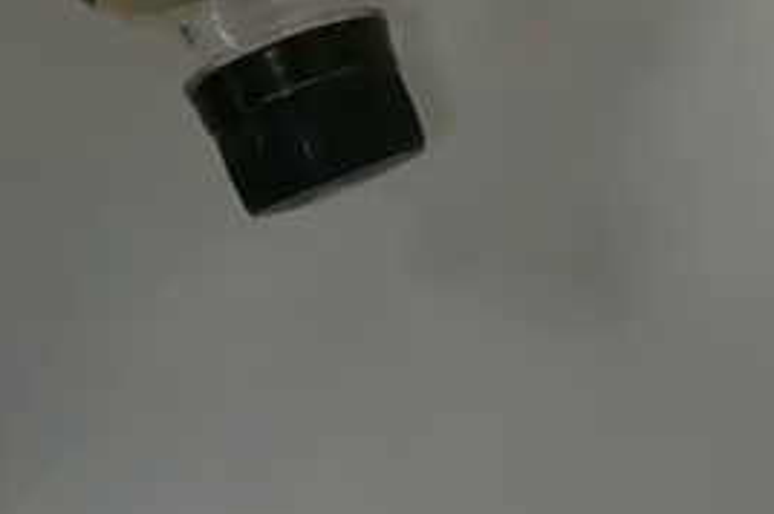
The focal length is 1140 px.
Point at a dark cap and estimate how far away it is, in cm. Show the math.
Position in the image: (296, 119)
Endpoints: (221, 150), (400, 76)
Span in pixels = √((400 − 221)² + (150 − 76)²) = 194 px
Real span ≈ 2.8 cm
Depth = focal length × real span / span in pixels = 1140 × 2.8 / 194 = 16.5 cm
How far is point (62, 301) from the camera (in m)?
0.204
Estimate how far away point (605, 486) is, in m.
0.211
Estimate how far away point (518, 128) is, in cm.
20.8
